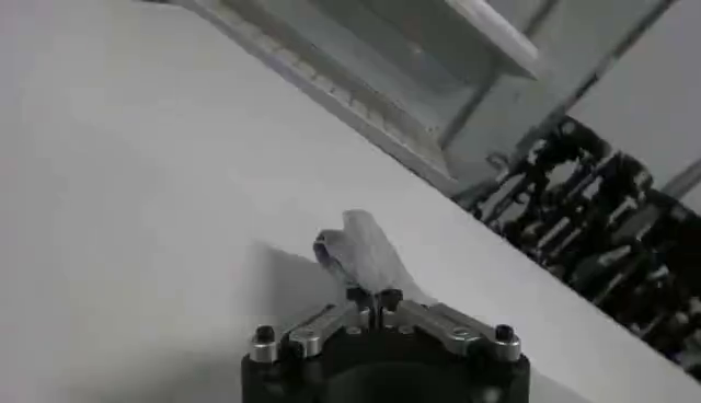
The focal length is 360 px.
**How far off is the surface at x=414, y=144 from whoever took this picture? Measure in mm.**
1098 millimetres

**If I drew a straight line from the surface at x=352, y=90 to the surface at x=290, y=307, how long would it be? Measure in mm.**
973 millimetres

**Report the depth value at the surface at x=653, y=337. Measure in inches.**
52.0 inches

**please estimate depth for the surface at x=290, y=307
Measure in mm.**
236 millimetres

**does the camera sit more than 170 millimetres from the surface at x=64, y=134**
yes

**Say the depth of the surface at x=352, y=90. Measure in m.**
1.112 metres

